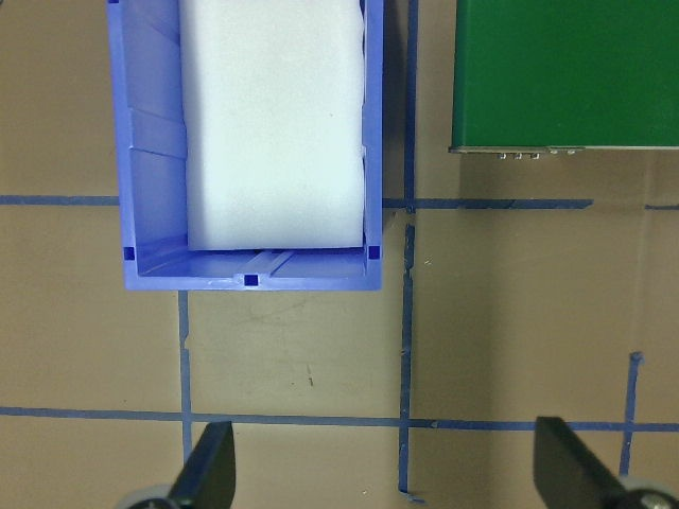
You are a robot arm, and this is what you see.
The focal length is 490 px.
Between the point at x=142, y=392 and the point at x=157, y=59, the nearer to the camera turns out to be the point at x=157, y=59.
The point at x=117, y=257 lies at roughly 53 cm from the camera.
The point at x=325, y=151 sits 47 cm from the camera.
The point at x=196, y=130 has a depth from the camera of 47 cm.
